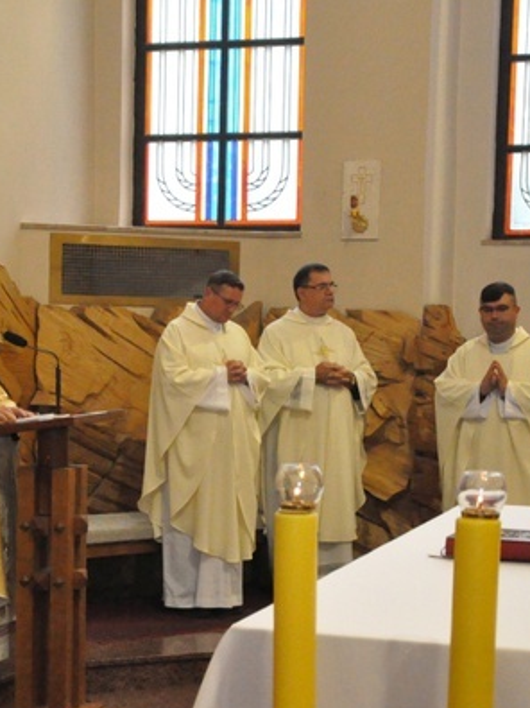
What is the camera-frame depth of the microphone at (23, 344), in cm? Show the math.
Opposite edges: (16, 332), (45, 411)
Physical size across the line of sight ≈ 38.5 cm
Size in the image = √((45 − 16)² + (411 − 332)²) = 84 px
Focal length ≈ 1410 px
Depth = focal length × physical size / size in the image = 1410 × 38.5 / 84 = 646.2 cm
